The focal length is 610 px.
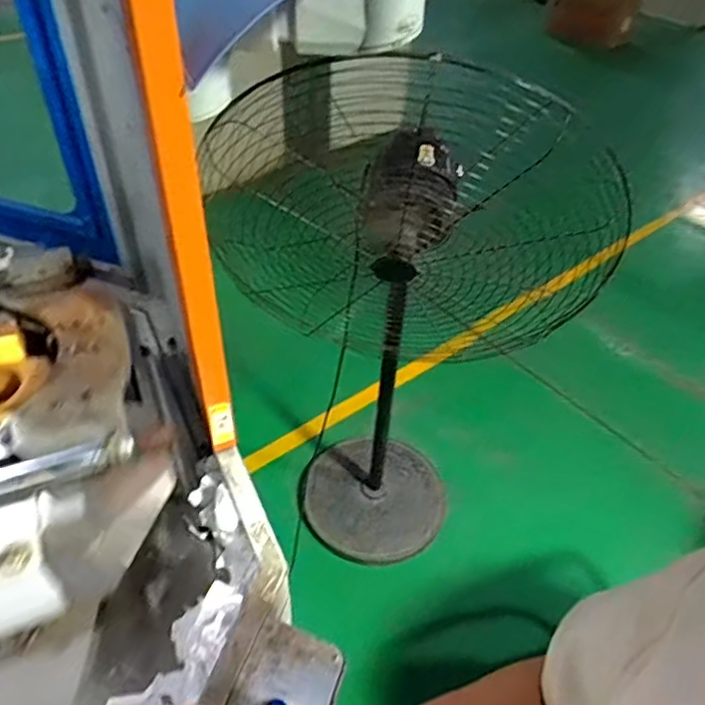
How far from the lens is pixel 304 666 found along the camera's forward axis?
0.694 meters

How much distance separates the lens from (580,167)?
736 mm

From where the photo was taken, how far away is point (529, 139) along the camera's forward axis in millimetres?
707

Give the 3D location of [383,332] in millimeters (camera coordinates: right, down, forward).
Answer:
(62, -41, 1223)

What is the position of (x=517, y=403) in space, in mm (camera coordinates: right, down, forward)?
(532, 166, 1983)

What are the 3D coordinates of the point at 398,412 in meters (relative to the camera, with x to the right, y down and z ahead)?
(0.145, 0.188, 1.917)

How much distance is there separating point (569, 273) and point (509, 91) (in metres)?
0.388

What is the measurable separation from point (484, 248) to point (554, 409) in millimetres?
1286

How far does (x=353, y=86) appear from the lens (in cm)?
71.3

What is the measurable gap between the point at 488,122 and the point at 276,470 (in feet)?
4.446

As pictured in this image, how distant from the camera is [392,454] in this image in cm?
188.1

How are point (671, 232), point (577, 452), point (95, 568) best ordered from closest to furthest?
point (95, 568) < point (577, 452) < point (671, 232)

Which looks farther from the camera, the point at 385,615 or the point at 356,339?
the point at 385,615

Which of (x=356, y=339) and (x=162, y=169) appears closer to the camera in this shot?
(x=162, y=169)

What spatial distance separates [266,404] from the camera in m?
2.077

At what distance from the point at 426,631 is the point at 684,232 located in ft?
5.500

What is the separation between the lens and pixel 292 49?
675 mm

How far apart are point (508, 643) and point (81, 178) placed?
1.443 meters

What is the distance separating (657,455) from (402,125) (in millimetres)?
1517

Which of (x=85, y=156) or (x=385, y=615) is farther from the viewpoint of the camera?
(x=385, y=615)

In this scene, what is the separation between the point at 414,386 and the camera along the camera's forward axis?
193.1cm

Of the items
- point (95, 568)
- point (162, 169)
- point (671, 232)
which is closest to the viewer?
point (162, 169)

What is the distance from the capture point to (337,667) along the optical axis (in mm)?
698
